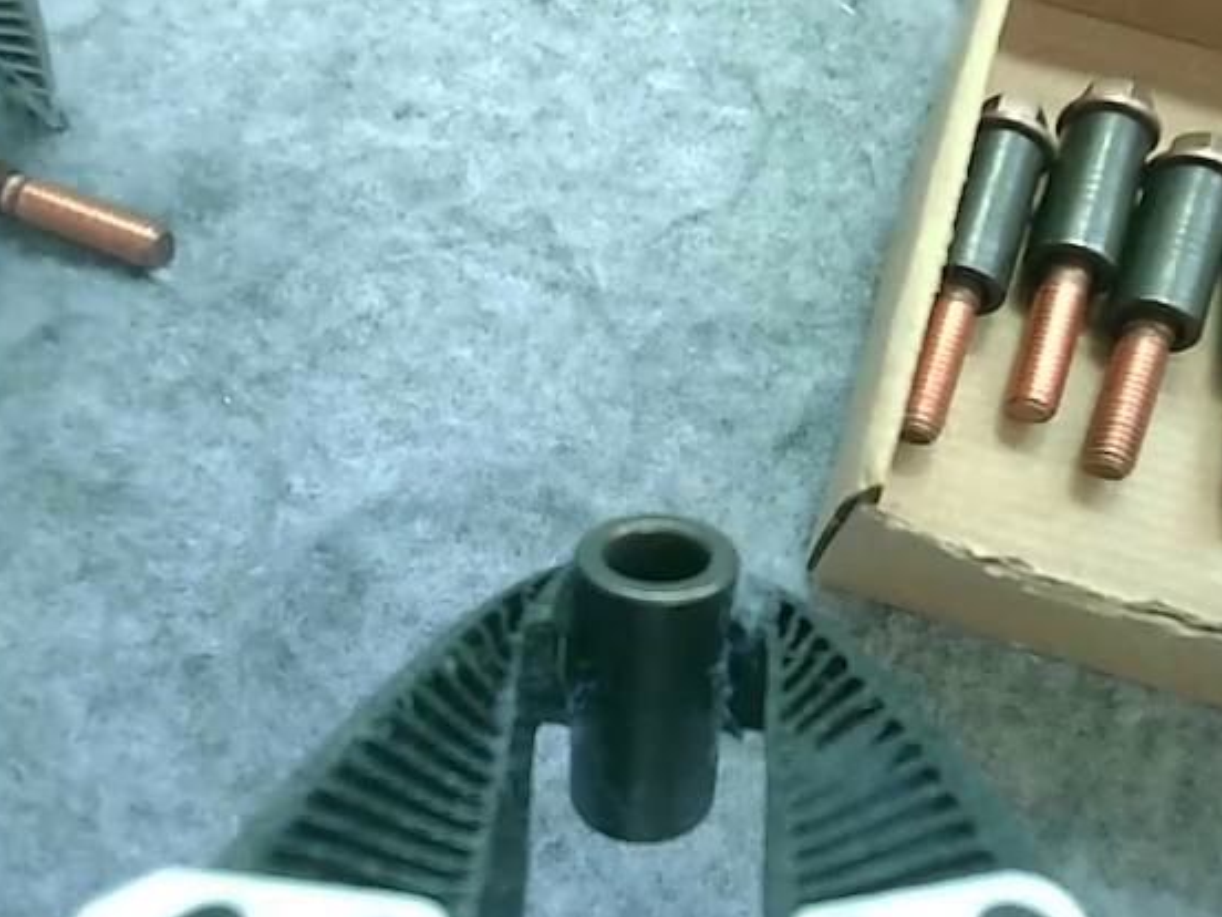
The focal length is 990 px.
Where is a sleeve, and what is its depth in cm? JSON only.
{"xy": [647, 674], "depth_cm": 11.1}
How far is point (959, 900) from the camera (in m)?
0.074
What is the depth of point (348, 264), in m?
0.199
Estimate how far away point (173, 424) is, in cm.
18.5
